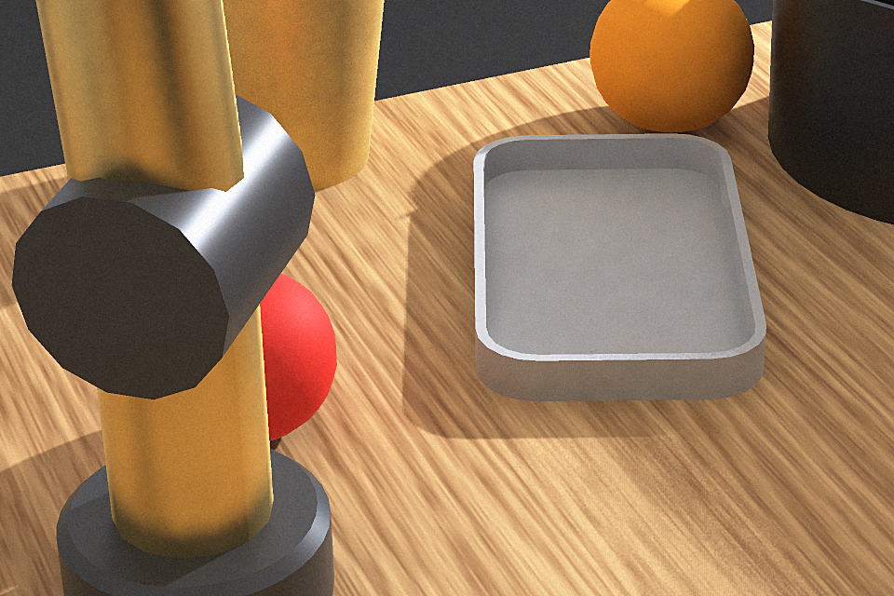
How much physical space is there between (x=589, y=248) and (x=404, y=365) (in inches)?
4.23

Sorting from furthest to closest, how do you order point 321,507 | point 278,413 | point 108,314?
point 278,413
point 321,507
point 108,314

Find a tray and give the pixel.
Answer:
(613, 270)

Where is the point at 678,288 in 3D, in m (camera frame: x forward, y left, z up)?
(0.886, -0.090, 0.004)

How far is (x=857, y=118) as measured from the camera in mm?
917

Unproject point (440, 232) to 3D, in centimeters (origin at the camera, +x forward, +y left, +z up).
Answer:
(93.2, 0.3, 2.7)

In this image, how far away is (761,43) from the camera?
107.9 centimetres

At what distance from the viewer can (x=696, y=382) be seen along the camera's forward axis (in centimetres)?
82.1

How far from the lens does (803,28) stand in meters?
0.93

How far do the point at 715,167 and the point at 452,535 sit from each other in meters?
0.26

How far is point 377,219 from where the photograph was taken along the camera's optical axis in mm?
942

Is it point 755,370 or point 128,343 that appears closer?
point 128,343

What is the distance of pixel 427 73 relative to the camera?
10.203ft

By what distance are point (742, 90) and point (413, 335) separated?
0.21 metres

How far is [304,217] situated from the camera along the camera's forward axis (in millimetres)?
681

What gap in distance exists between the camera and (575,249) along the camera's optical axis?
91.2cm

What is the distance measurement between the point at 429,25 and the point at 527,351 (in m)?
2.43

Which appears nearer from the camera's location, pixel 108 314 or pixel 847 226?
pixel 108 314
